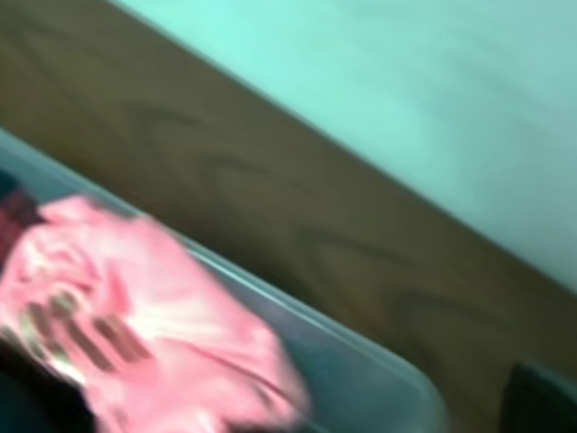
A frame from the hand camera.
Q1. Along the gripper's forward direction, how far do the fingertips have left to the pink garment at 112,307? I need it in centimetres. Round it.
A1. 21 cm

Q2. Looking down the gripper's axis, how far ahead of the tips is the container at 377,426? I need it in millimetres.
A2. 178 mm

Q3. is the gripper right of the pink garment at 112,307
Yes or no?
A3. Yes

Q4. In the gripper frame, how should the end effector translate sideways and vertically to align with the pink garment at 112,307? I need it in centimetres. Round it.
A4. Left: 6 cm; down: 13 cm

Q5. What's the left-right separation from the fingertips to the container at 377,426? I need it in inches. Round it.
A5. Right: 4 in

